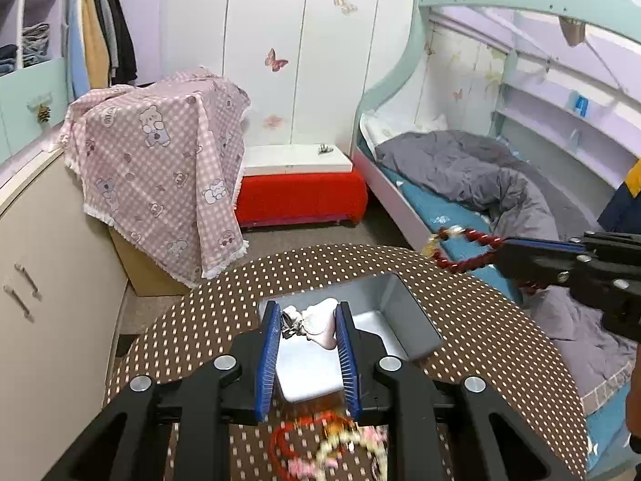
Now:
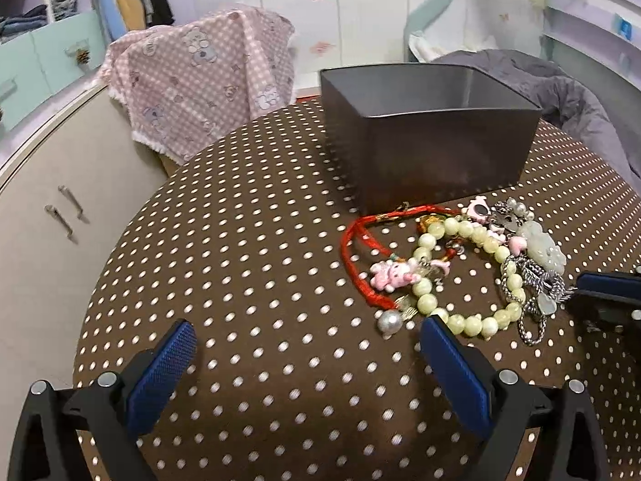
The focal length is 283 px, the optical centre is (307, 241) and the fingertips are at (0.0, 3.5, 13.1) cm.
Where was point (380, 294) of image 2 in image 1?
[293, 478]
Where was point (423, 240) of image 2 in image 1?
[323, 447]
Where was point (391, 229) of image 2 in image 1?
[304, 432]
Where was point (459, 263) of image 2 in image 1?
[349, 455]
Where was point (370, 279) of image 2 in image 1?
[287, 468]
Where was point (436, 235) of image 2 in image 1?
[332, 444]
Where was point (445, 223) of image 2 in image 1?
[340, 435]
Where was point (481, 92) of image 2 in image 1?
[398, 300]
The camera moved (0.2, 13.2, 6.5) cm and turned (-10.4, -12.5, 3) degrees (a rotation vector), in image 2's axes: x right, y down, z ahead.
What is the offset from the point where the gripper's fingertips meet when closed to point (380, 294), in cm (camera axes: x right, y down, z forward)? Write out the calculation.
Same point in image 1: (293, 478)
Lens distortion: too large to triangulate
Estimated depth ~ 13.6 cm
Right of the camera = (x - centre x) * depth / focal length = (380 - 307) * 13.6 / 283 = 3.5 cm
Down from the camera = (y - centre y) * depth / focal length = (294 - 241) * 13.6 / 283 = 2.5 cm
From the fingertips = (right, down, depth) - fingertips = (3.5, 2.5, 13.6) - (0.0, 3.5, 13.1) = (3.5, -1.0, 0.5) cm
Between the fingers? maybe
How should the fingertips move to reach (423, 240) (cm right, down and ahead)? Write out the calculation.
Same point in image 1: (323, 447)
Lens distortion: too large to triangulate
Estimated depth ~ 14.0 cm
Right of the camera ~ 6.1 cm
Down from the camera ~ 0.0 cm
From the fingertips = (right, down, depth) - fingertips = (6.1, 0.0, 14.0) - (0.0, 3.5, 13.1) = (6.1, -3.5, 0.9) cm
Between the fingers? no
